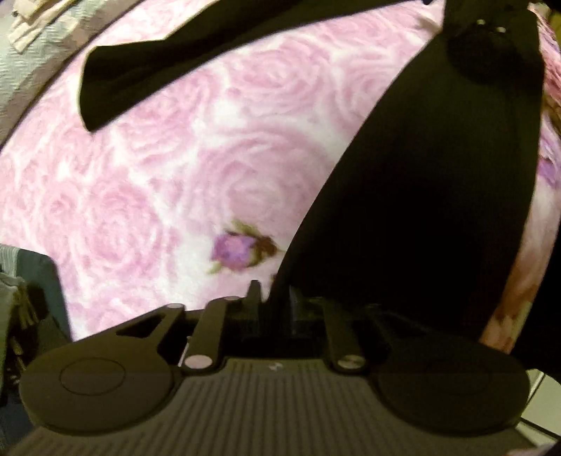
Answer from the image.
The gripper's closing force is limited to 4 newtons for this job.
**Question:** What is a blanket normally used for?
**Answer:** It is used to cover a person or a bed and keep someone warm.

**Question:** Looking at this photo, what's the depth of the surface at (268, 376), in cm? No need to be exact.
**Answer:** 6

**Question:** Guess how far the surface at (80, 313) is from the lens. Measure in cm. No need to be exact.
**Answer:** 24

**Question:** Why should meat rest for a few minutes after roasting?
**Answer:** Resting helps the meat hold on to its juices when it is cut.

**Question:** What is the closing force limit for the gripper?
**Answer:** 4 newtons

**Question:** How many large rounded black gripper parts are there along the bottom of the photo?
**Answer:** Two

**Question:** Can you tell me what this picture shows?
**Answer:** A black gripper is over a piece of black clothing or cloth lying on pink fabric with a rose pattern.

